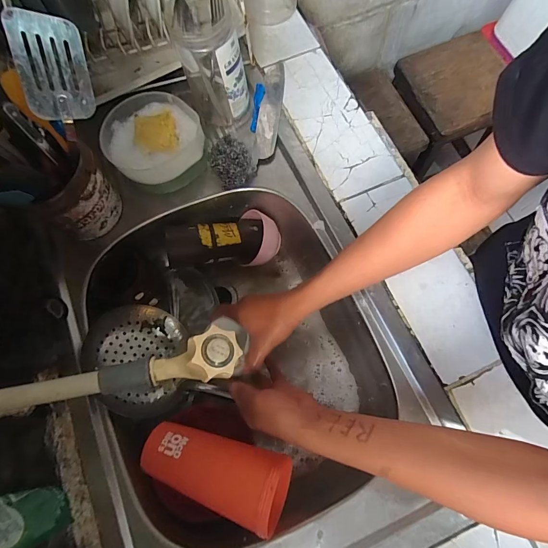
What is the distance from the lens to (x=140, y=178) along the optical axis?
0.51m

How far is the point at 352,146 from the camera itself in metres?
0.57

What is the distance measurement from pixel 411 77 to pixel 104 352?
1.10m

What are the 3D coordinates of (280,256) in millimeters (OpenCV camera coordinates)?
(11, -32, 638)

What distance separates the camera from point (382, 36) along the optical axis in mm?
1042

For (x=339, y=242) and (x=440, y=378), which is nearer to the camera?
(x=440, y=378)

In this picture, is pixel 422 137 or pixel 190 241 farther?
pixel 422 137

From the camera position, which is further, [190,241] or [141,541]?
[190,241]

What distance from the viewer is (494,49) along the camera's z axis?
1.04 metres

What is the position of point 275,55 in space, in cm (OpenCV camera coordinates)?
(0.3, -40.0, 63.2)

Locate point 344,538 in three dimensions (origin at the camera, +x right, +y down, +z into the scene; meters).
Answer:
(0.083, 0.311, 0.405)

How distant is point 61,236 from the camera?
537 millimetres

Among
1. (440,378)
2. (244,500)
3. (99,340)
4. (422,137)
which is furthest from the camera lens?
(422,137)

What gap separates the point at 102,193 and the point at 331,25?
83.8cm

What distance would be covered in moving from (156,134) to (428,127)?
80.2 centimetres

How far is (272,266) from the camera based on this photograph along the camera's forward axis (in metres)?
0.63

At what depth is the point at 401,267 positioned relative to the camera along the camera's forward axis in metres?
0.39

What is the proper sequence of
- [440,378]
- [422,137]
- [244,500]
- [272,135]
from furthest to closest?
[422,137] > [272,135] > [440,378] > [244,500]

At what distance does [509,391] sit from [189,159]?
0.55 m

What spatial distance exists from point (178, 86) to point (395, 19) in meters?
0.77

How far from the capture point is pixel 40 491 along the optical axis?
41.7cm

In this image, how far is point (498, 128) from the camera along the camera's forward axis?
27.6 centimetres

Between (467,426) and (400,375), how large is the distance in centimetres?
10.0
